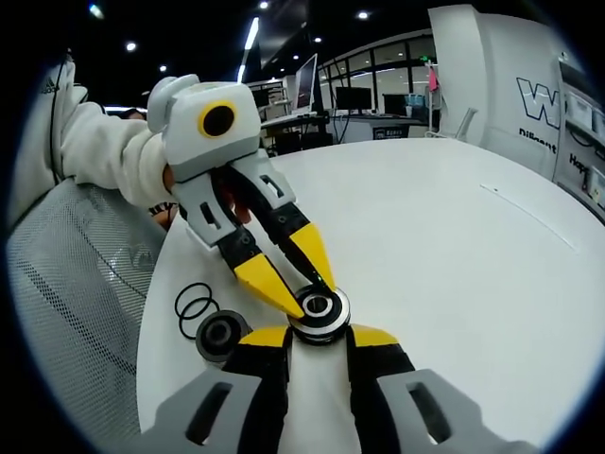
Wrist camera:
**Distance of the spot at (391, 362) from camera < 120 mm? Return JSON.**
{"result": true}

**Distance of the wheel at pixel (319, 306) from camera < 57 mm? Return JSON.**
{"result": false}

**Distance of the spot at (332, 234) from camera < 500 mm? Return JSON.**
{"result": true}

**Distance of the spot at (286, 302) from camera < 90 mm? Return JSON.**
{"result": false}

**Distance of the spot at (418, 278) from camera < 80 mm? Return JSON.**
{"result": false}

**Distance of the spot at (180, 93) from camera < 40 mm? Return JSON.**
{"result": false}

